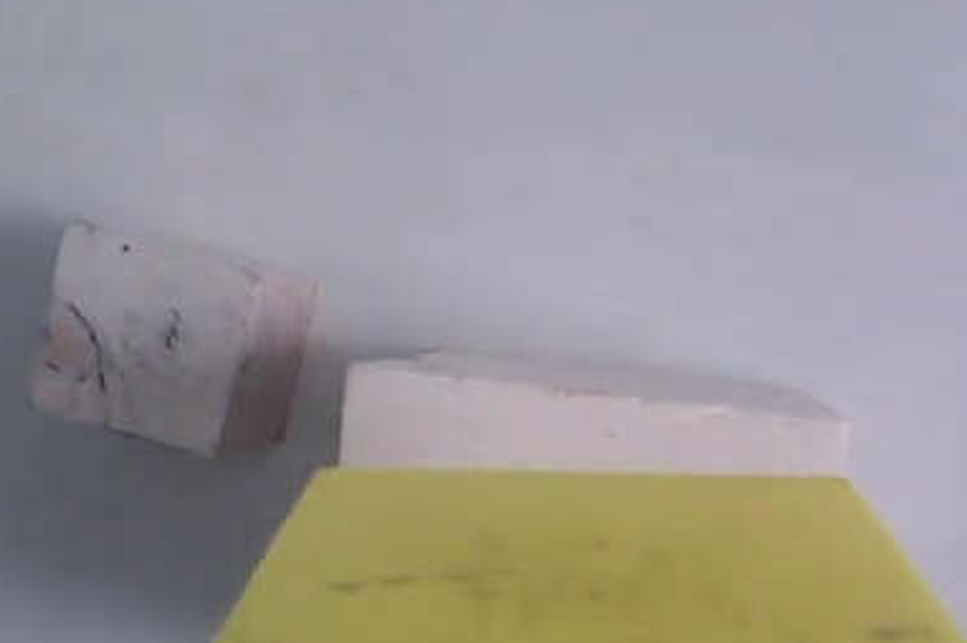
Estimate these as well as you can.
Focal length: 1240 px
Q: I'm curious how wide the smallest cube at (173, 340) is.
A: The width across the smallest cube at (173, 340) works out to 5.2 cm.
